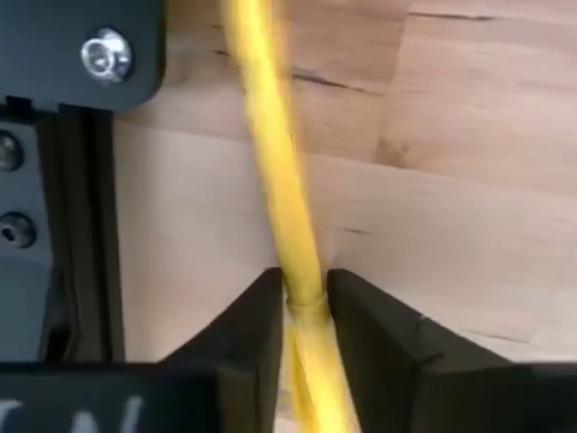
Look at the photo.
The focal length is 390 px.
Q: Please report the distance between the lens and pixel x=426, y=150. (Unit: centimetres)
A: About 9.2 cm.
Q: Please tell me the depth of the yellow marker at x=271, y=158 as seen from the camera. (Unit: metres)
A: The camera is 0.093 m from the yellow marker at x=271, y=158.
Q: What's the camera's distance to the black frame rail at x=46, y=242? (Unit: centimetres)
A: Approximately 8.9 cm.
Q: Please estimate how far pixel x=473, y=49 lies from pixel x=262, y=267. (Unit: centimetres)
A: About 7.4 cm apart.
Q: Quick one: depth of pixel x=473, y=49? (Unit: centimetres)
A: Somewhere near 8.3 cm.
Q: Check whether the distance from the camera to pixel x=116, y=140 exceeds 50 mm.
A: Yes.
